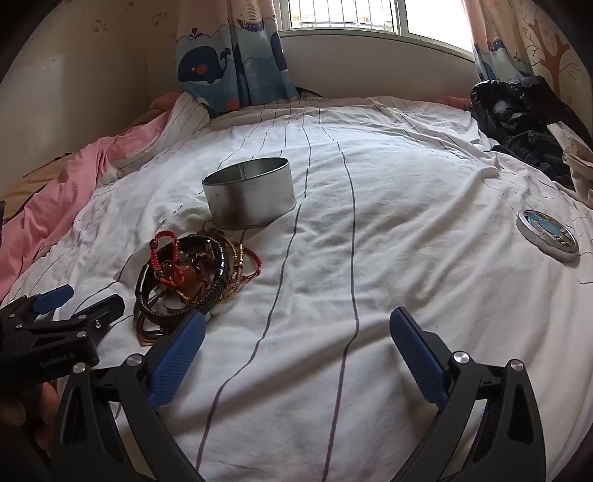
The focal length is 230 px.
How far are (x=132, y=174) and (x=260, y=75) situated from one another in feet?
2.31

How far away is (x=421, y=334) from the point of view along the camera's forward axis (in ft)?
0.27

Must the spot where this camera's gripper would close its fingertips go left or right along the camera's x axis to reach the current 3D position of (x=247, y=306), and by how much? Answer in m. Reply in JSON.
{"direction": "left", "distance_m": 0.035}

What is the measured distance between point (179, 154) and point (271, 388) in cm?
66.4

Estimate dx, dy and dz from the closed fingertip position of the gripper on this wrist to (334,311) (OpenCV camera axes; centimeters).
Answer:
(2.2, 0.3, 0.8)

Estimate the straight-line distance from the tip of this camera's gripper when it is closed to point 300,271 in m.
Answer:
0.05

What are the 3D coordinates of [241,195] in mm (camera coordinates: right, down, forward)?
(-52, -50, 204)

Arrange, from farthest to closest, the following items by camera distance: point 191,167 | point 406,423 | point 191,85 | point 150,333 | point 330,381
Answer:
1. point 191,85
2. point 191,167
3. point 150,333
4. point 330,381
5. point 406,423

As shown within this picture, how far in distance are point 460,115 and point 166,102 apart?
4.020 ft

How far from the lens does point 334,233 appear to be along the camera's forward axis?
0.20 metres

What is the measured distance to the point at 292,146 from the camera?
0.48 m

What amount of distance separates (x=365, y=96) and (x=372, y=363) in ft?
3.83

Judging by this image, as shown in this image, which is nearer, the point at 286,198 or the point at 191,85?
the point at 286,198

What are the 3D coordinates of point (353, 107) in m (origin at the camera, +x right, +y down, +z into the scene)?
(0.209, -0.531, 0.722)

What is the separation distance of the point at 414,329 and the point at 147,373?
0.11 meters

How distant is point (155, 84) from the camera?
33.86 inches

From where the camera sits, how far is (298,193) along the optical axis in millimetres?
264

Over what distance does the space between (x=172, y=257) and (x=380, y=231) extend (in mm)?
178

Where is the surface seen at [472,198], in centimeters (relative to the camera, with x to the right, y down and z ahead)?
(20.9, -6.0, 20.9)

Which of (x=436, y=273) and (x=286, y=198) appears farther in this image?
(x=286, y=198)

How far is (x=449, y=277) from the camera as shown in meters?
0.13

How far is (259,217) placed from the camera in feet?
0.72

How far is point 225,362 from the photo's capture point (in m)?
0.11

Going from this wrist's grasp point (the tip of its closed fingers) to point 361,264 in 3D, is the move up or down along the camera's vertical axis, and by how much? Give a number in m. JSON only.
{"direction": "up", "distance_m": 0.025}

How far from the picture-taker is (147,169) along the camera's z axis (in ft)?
1.61

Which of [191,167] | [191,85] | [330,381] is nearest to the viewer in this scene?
[330,381]
